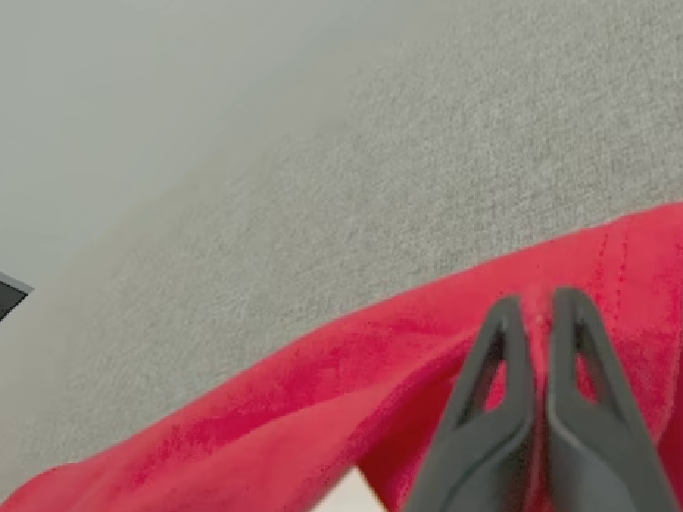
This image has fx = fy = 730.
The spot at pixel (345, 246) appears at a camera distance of 26cm.
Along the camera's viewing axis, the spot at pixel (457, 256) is 20cm out.
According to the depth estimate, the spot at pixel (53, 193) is 105cm from the camera.
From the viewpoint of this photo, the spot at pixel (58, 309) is 53cm away.
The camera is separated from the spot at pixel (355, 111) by 34cm.
